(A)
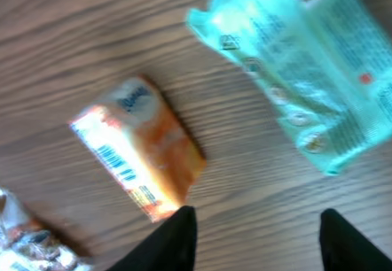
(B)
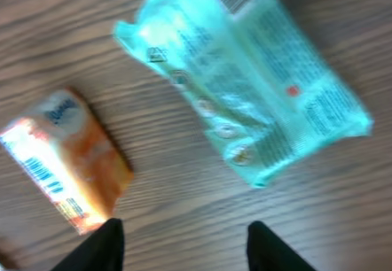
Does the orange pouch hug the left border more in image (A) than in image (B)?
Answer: No.
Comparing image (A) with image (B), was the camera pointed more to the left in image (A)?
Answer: Yes.
